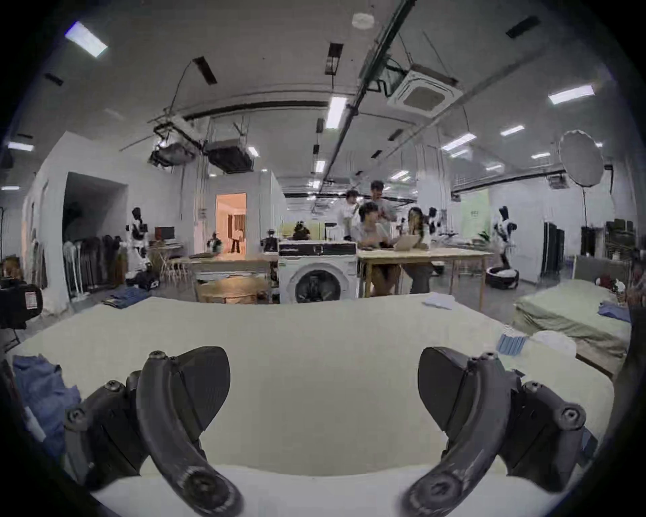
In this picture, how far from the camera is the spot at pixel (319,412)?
0.29 metres

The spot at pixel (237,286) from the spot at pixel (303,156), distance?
8.17 metres

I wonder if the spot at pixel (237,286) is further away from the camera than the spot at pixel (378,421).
yes

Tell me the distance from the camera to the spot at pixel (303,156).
8.12 metres

